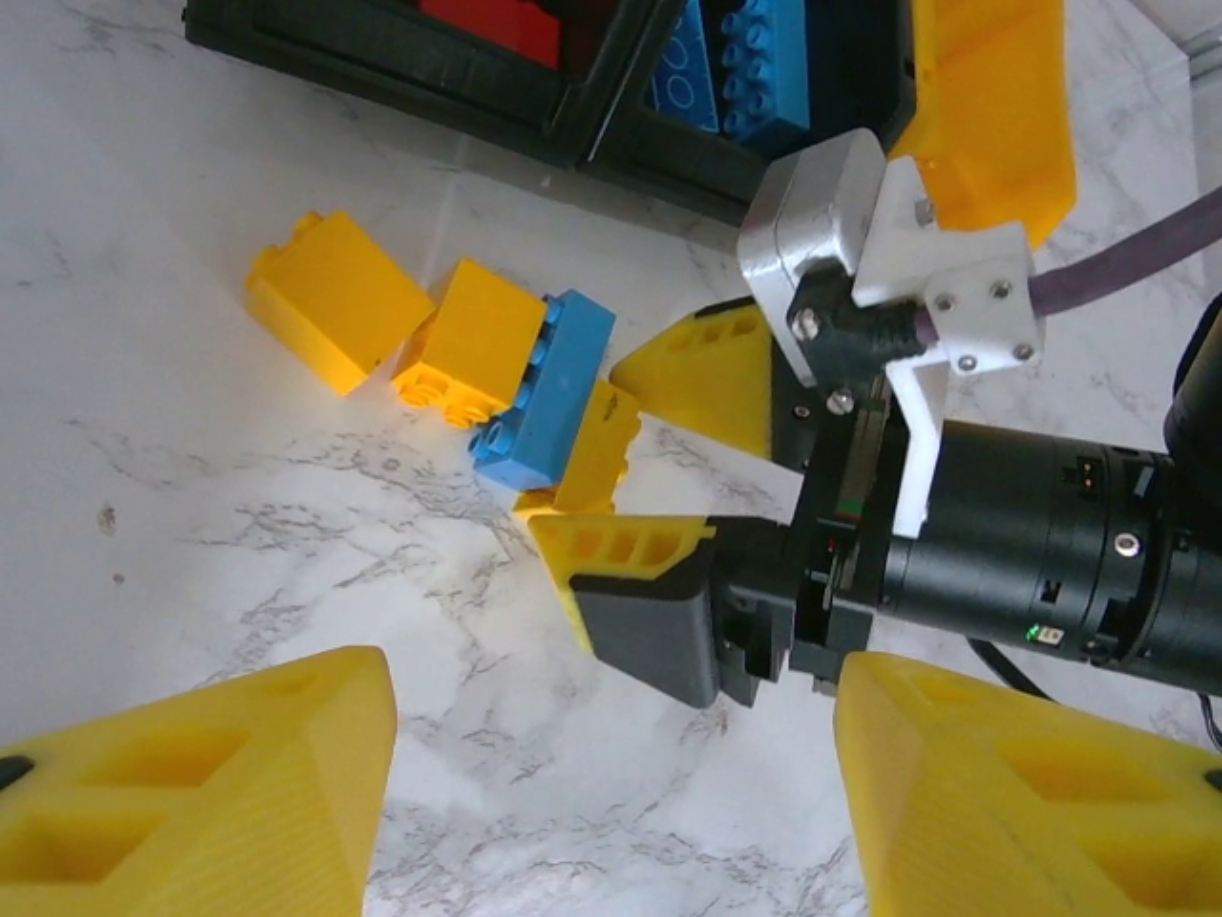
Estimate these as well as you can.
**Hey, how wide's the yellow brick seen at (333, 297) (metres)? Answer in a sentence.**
Edge to edge, the yellow brick seen at (333, 297) spans 0.039 metres.

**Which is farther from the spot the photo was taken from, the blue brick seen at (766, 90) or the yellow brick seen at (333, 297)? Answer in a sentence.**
Comparing how far the blue brick seen at (766, 90) and the yellow brick seen at (333, 297) are from the camera, the farther is the blue brick.

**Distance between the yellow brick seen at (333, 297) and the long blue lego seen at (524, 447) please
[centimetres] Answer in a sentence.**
The straight-line distance between the yellow brick seen at (333, 297) and the long blue lego seen at (524, 447) is 7.0 centimetres.

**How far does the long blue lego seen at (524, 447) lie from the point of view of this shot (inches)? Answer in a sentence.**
Looking through the camera, the long blue lego seen at (524, 447) is about 9.2 inches away.

